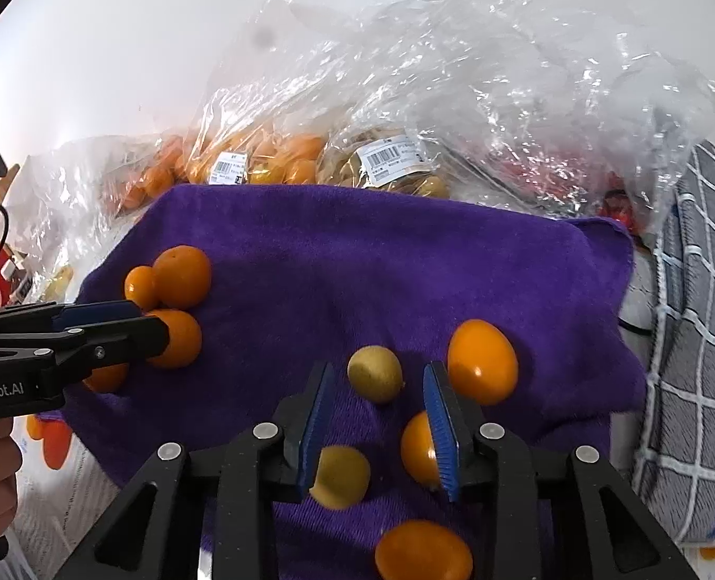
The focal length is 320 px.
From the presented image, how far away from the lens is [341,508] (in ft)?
0.348

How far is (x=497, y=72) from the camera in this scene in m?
0.190

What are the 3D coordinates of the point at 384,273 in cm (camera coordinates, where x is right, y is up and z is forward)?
(1.7, 1.0, 19.7)

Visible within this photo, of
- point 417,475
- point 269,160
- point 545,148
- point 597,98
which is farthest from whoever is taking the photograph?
point 269,160

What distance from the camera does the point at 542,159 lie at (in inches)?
7.49

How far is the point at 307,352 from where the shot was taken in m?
0.169

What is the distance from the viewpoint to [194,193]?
24.5 cm

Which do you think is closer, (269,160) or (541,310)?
(541,310)

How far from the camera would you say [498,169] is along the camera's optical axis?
203 millimetres

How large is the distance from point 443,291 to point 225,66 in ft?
1.027

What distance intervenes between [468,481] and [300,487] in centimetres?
3.9

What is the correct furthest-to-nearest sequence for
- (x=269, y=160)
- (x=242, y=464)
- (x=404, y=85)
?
(x=269, y=160)
(x=404, y=85)
(x=242, y=464)

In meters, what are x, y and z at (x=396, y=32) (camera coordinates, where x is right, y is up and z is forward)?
(0.030, 0.229, 0.219)

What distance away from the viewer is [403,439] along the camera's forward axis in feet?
0.390

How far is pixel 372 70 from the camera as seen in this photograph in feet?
0.779

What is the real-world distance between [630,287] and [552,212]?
0.259ft

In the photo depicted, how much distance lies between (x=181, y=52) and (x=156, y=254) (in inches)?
11.12

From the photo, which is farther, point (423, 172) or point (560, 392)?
point (423, 172)

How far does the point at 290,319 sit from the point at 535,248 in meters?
0.148

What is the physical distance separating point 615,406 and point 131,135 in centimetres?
63.4

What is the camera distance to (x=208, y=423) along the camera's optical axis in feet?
0.490

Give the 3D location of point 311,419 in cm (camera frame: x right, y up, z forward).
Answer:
(-1.3, -3.6, 8.4)

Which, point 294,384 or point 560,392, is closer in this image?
point 560,392
